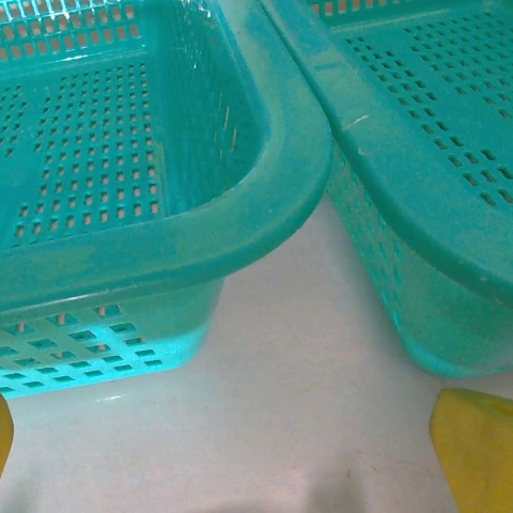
<question>distance left right from fingers to the teal basket at (x=433, y=90)? Roughly is fine.</question>
<answer>5in right</answer>
<question>How much further along its pointing direction must the tool tip go to reach the level of the teal basket at (x=433, y=90)? Roughly is fine.</question>
<answer>Around 8in</answer>
